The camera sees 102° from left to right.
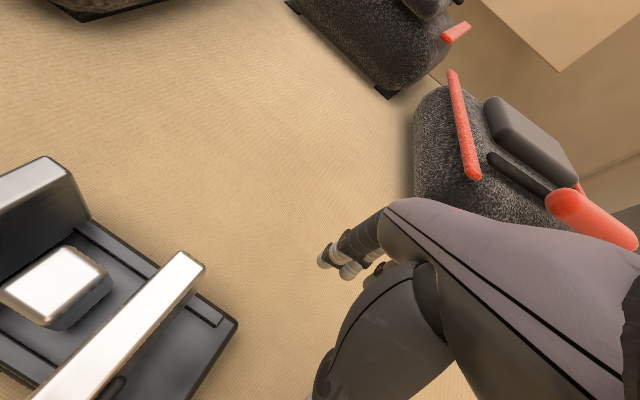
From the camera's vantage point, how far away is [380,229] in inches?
4.46

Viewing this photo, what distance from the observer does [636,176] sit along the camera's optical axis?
1.724m

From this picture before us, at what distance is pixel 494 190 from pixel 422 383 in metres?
0.469

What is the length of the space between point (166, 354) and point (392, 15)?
30.67 inches

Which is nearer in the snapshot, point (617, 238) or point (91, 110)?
point (91, 110)

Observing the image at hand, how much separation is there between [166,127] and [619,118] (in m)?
2.655

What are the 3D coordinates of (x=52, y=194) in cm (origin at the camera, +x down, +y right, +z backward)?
(-0.4, -20.3, -19.7)

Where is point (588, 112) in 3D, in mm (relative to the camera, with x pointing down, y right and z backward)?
(-604, 1853, -1787)

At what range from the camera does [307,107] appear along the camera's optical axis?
56.5cm

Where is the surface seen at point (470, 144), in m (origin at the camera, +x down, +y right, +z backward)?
(-0.098, 0.265, -0.456)

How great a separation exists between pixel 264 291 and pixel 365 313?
0.283 meters

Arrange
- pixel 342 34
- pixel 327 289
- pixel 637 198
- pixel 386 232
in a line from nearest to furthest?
pixel 386 232 → pixel 327 289 → pixel 342 34 → pixel 637 198

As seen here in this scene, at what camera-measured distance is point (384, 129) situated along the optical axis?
669mm

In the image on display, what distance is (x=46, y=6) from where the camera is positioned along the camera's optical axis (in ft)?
1.280

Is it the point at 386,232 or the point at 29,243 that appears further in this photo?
the point at 29,243

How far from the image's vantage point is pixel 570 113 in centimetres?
183.2

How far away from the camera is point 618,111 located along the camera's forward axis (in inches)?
67.72

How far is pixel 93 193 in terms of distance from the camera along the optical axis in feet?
0.980

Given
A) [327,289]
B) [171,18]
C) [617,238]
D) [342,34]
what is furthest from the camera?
[342,34]

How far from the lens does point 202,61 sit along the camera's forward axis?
0.485m

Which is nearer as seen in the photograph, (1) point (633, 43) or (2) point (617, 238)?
(2) point (617, 238)

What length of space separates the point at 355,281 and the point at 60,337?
1.082 feet

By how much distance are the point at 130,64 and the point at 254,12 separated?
384 mm
